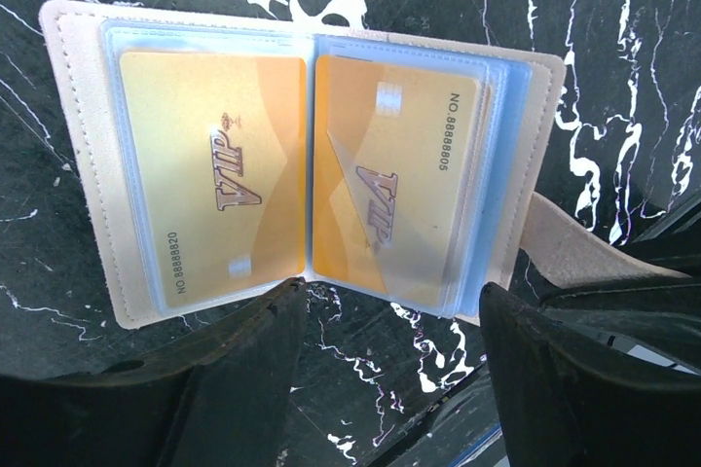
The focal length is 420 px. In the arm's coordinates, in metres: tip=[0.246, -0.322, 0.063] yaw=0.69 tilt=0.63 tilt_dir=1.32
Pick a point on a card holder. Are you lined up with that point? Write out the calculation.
Card holder: pixel (317, 153)
Spot straight below the gripper: (368, 264)
Error right in the image: about -0.009 m
Error up in the image: about 0.041 m
Image right, in the arm's axes = (cos(yaw), sin(yaw)) = (cos(0.69), sin(0.69)) = (0.771, 0.637)
Image up, in the arm's axes = (-sin(yaw), cos(yaw)) = (-0.637, 0.771)
Move = error right * image right + error up * image up = -0.009 * (0.771, 0.637) + 0.041 * (-0.637, 0.771) = (-0.033, 0.026) m
Target = tip + move = (0.246, -0.322) + (-0.033, 0.026) = (0.213, -0.296) m
Distance to move = sqrt((-0.033)^2 + 0.026^2) = 0.042 m
Lined up (within 0.02 m)? 0.042 >= 0.02, so no
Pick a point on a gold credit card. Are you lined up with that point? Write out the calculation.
Gold credit card: pixel (217, 111)
Spot straight below the gripper: (368, 264)
Error right in the image: about -0.040 m
Error up in the image: about 0.059 m
Image right, in the arm's axes = (cos(yaw), sin(yaw)) = (cos(0.69), sin(0.69)) = (0.771, 0.637)
Image up, in the arm's axes = (-sin(yaw), cos(yaw)) = (-0.637, 0.771)
Move = error right * image right + error up * image up = -0.040 * (0.771, 0.637) + 0.059 * (-0.637, 0.771) = (-0.068, 0.020) m
Target = tip + move = (0.246, -0.322) + (-0.068, 0.020) = (0.178, -0.302) m
Distance to move = sqrt((-0.068)^2 + 0.020^2) = 0.071 m
Lined up (within 0.02 m)? 0.071 >= 0.02, so no
